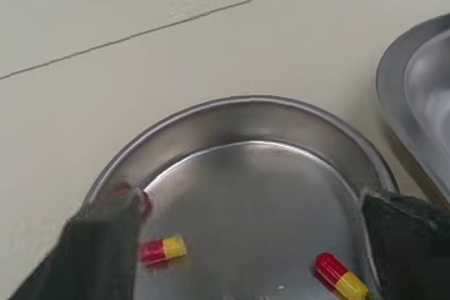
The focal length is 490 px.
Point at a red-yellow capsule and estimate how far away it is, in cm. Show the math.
Position in the image: (330, 269)
Edges: (317, 258), (363, 298)
Apparent span = sqrt((363 - 317)^2 + (298 - 258)^2) = 61 px
Actual span ≈ 1.9 cm
Distance from the camera = focal length * actual span / apparent span = 490 * 1.9 / 61 = 15.3 cm
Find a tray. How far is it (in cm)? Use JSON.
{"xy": [258, 179], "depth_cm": 19.0}
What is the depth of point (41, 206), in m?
0.193
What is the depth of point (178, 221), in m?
0.186
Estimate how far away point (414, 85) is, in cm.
18.8
